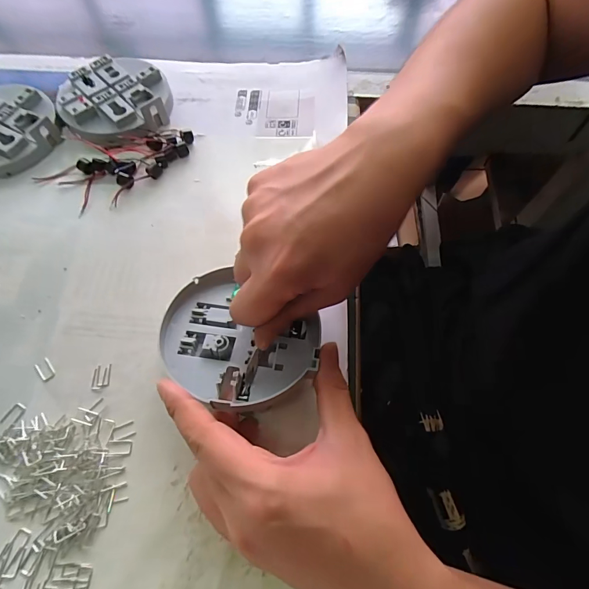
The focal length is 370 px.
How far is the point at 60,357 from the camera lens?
0.26 m

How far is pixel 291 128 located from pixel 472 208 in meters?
0.83

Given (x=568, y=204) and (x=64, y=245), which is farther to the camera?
(x=568, y=204)

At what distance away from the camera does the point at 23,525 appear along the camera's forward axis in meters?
0.22

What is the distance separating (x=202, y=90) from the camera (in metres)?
0.37

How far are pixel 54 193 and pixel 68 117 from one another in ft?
0.24

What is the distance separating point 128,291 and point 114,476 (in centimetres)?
13.0

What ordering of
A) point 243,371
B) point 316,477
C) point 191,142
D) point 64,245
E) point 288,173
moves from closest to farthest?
1. point 316,477
2. point 288,173
3. point 243,371
4. point 64,245
5. point 191,142

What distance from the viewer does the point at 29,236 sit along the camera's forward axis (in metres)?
0.30

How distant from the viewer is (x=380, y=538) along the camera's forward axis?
170 millimetres

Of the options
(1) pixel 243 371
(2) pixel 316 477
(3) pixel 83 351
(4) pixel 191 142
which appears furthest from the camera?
(4) pixel 191 142

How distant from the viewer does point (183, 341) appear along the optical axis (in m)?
0.24

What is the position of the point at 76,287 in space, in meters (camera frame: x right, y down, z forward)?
(-0.170, -0.006, 0.287)

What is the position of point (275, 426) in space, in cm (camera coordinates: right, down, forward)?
(-1.3, 8.9, 24.8)

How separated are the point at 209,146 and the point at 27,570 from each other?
335 millimetres

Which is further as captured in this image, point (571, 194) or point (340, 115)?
point (571, 194)

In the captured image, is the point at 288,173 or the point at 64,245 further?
the point at 64,245

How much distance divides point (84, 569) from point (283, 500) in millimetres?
142

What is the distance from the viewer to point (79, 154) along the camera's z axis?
34.5 cm

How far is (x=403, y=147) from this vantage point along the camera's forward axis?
0.20 metres

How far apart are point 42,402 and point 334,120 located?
1.090 ft

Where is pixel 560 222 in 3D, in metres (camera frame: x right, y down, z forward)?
(0.359, -0.098, 0.497)

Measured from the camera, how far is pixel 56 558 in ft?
0.70
